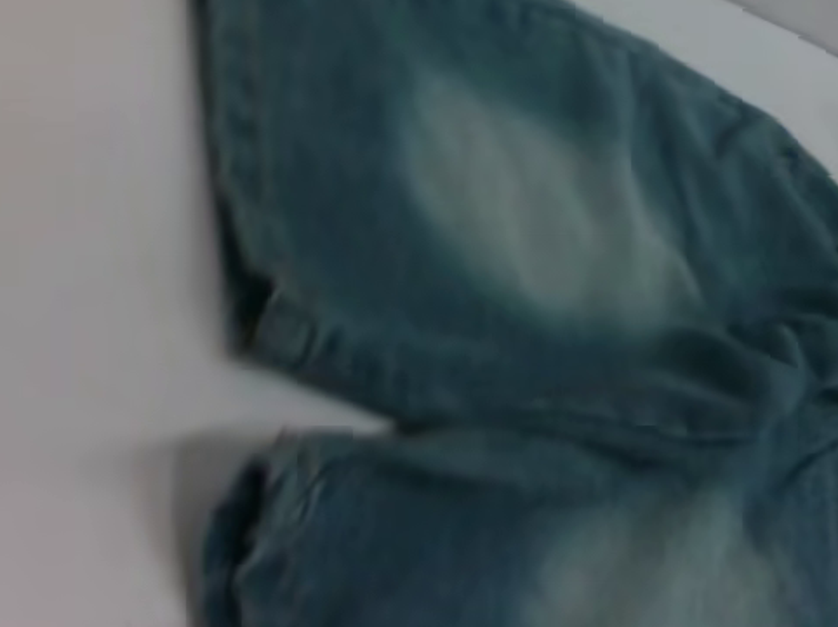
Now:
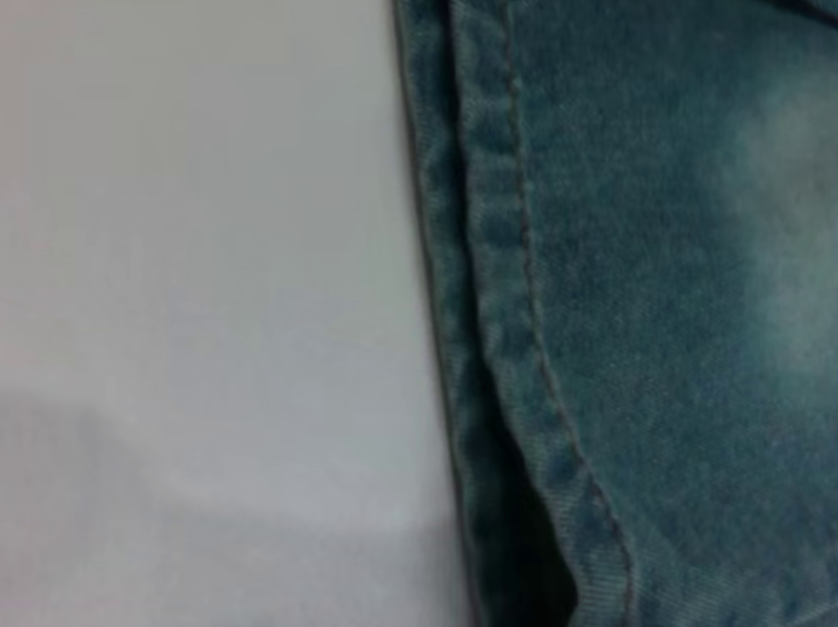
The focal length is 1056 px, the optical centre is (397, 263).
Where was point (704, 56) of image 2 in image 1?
[477, 556]
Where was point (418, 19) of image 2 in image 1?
out of view
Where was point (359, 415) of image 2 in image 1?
out of view
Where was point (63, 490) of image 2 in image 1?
out of view
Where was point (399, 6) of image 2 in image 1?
[199, 624]
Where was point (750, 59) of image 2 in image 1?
[518, 542]
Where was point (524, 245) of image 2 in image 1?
out of view
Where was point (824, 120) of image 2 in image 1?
[598, 568]
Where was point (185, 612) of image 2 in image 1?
out of view
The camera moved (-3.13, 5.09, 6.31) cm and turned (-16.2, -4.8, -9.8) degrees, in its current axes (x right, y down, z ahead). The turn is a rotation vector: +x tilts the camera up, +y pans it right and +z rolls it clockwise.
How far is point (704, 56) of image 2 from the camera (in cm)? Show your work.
Match in image 1: (477, 556)
Lens distortion: small
Corrected for the turn = (477, 556) rotated by (16.2, 4.8, 9.8) degrees = (537, 269)
Disparity in y = 269 - 56 = 213 px
Pixels from centre = 269 - 263 = 6 px
Depth = (focal length * move down - pixels from centre * move ahead) / disparity = (1056 * 5.09 - 6 * 6.31) / 213 = (5375.04 - 37.86) / 213 = 5337.18 / 213 = 25.1 cm
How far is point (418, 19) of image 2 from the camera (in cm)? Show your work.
Match in image 1: out of view, so can't triangulate
Depth by eye: about 19.2 cm
